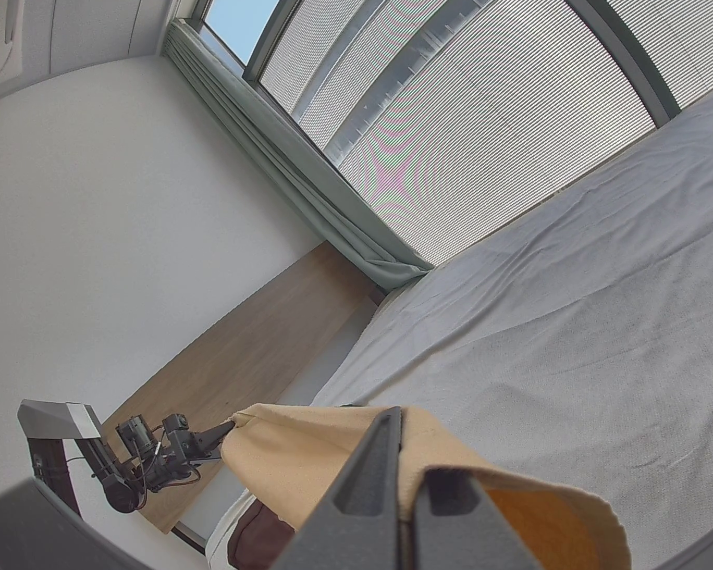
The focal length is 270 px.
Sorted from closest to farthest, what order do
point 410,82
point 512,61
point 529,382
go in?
point 529,382
point 512,61
point 410,82

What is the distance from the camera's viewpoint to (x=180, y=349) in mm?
967

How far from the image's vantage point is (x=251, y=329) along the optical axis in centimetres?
112.0

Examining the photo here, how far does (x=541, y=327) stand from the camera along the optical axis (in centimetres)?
41.0

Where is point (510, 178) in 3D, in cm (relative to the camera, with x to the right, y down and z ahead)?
(65.3, -46.0, 98.6)

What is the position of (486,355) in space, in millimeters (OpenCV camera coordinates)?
(251, 142, 483)

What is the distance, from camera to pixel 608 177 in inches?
22.29

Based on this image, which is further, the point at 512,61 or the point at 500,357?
the point at 512,61

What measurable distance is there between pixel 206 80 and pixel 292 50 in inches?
24.49

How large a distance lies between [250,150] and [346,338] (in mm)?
1189

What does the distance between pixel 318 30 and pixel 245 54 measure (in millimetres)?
670

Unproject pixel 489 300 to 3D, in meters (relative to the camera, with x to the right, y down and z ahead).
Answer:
(0.338, 0.044, 0.639)

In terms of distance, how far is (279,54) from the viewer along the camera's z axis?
1.253 meters

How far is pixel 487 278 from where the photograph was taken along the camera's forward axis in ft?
2.474

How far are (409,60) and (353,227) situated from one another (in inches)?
33.41

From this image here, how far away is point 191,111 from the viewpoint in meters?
1.453

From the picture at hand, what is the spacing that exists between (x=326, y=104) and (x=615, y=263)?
143.5 cm

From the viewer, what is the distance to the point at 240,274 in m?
1.249

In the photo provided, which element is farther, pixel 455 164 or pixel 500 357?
pixel 455 164

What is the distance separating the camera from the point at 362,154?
1287 millimetres

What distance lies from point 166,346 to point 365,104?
1.359 meters

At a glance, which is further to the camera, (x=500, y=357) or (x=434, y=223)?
(x=434, y=223)

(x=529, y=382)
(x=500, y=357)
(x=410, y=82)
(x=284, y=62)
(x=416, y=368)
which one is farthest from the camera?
(x=284, y=62)
